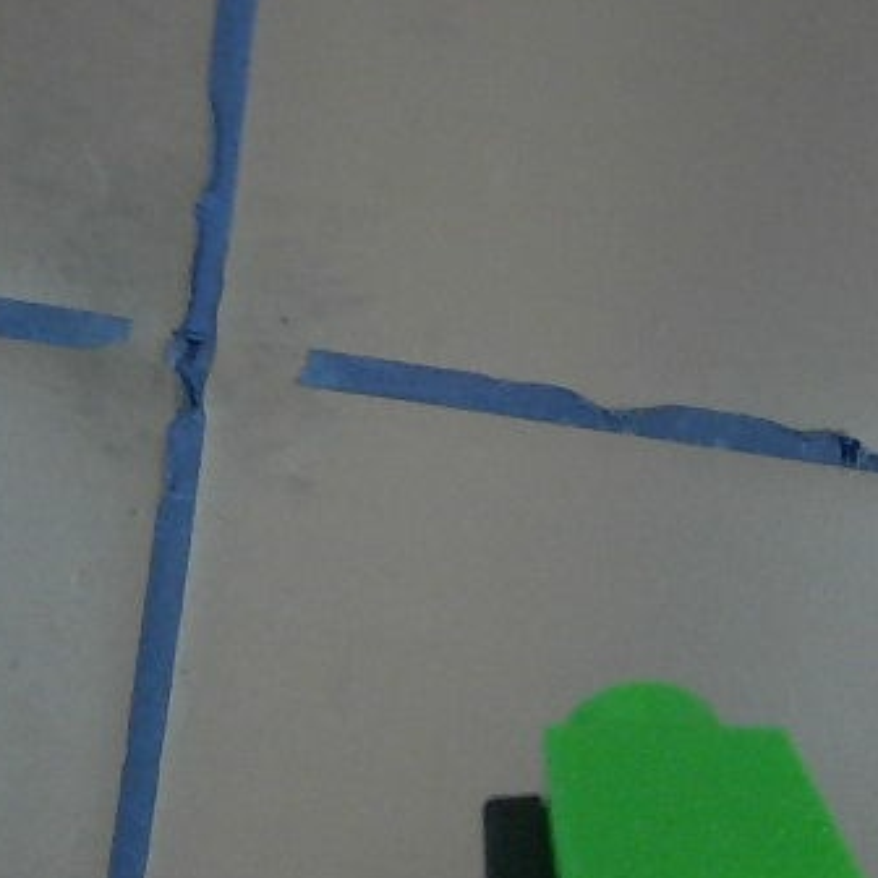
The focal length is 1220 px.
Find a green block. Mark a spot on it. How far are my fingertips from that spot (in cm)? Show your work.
Where the fingertips would meet: pixel (562, 874), depth ≈ 16.0 cm
Green block: pixel (691, 821), depth ≈ 13.5 cm
Ahead = object depth − fingertip depth = 13.5 − 16.0 = -2.5 cm
Right of the fingertips ≈ 1.2 cm
Down from the fingertips ≈ -1.5 cm
Straight-line distance = √(ahead² + right² + down²) = √((-2.5)² + 1.2² + (-1.5)²) = 3.2 cm
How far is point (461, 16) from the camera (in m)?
0.312
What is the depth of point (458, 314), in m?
0.322
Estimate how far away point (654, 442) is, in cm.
33.0
